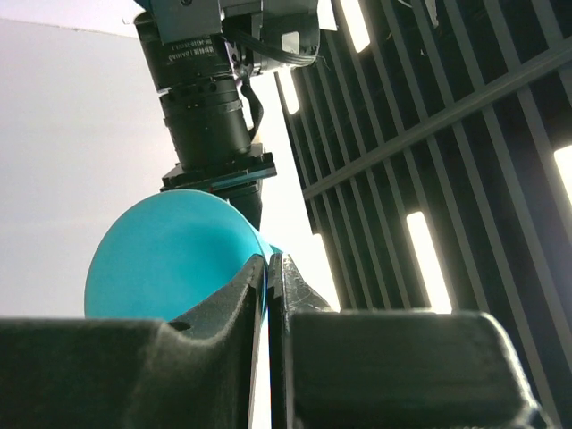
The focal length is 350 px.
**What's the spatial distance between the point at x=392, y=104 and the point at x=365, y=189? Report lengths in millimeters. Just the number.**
545

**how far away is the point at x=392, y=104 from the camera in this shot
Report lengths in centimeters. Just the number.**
191.0

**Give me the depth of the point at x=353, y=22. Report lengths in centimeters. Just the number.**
210.3

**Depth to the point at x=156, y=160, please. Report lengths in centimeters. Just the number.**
71.4

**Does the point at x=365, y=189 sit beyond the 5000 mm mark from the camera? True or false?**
False

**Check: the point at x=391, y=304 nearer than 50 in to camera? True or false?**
False

